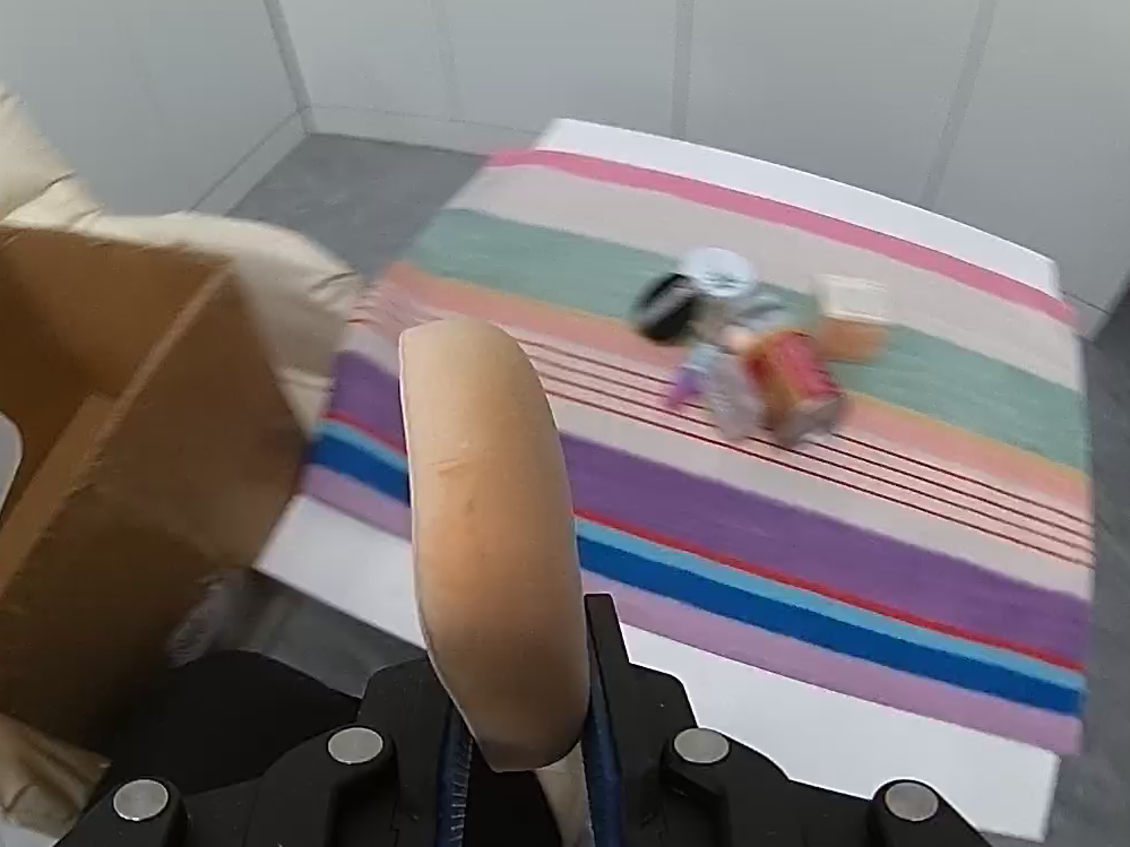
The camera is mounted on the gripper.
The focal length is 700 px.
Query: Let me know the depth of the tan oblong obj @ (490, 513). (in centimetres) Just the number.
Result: 7.3
